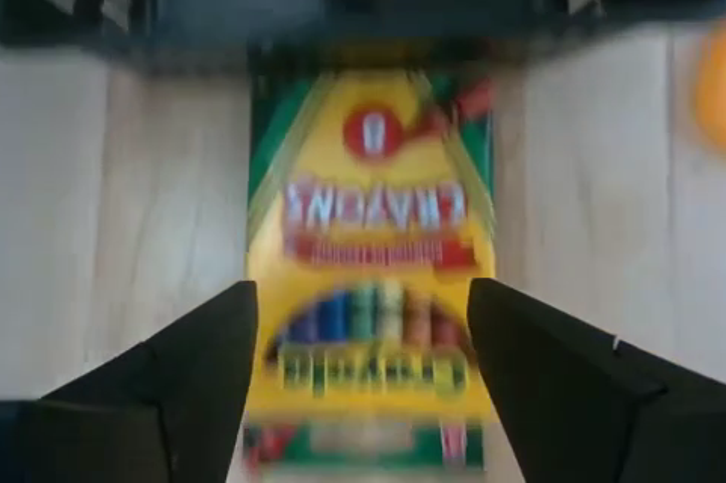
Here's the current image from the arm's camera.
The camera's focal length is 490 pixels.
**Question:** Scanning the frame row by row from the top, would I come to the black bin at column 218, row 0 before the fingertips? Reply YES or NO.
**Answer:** YES.

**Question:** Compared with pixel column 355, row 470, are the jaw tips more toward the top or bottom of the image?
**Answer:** The jaw tips are nearer the top of the image than pixel column 355, row 470.

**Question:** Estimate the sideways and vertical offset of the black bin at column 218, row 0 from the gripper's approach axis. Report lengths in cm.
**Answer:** To center the black bin at column 218, row 0 on the tool axis, the gripper moves 4.5 centimeters to the left and 6.7 centimeters up.

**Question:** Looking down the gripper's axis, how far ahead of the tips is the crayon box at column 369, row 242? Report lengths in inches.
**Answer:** Approximately 1.2 inches.

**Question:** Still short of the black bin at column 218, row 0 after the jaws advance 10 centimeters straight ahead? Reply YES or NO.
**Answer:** NO.

